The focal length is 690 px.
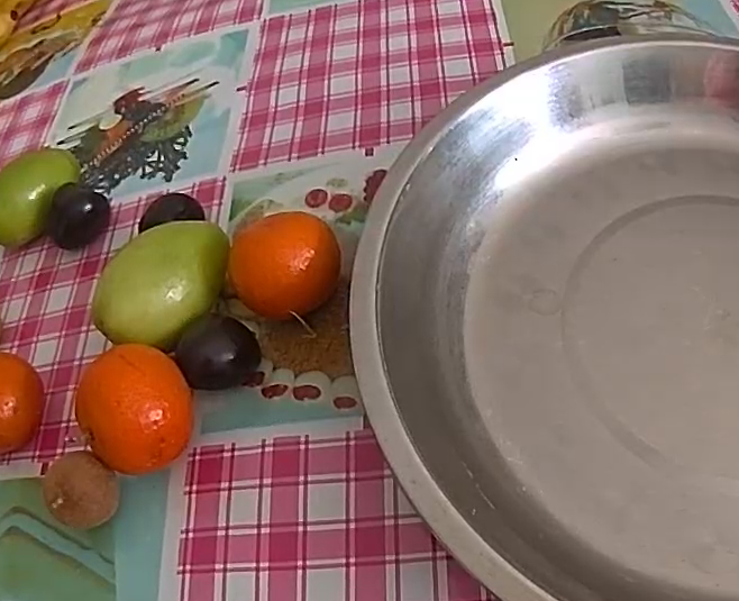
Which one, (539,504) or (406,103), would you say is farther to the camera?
(406,103)

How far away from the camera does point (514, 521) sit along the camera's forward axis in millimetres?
171

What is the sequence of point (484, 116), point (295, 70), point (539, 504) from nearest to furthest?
point (539, 504) → point (484, 116) → point (295, 70)

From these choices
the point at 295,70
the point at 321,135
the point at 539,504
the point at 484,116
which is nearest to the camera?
the point at 539,504

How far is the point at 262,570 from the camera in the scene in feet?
0.623

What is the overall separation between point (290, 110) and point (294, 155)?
0.034 m

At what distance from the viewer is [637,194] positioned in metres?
0.238

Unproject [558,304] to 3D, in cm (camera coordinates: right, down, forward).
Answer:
(6.1, 0.1, 21.9)

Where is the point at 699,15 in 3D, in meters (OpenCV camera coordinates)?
(0.159, -0.151, 0.299)

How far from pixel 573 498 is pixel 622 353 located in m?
0.051

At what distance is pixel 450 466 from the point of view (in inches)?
6.83

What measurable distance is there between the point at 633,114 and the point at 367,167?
0.351 feet

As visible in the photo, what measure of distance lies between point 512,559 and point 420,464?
32mm

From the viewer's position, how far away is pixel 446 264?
0.745ft

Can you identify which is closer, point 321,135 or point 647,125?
point 647,125

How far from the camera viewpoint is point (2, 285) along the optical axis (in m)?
0.296

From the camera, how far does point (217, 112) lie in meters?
0.324

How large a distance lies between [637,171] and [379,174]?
9.9 cm

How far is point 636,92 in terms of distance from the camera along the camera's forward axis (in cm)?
24.7

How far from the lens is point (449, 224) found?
0.759ft

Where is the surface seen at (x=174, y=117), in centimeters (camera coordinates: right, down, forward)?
(-9.8, -9.4, 33.1)

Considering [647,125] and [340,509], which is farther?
[647,125]

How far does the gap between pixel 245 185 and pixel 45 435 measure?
5.06 inches
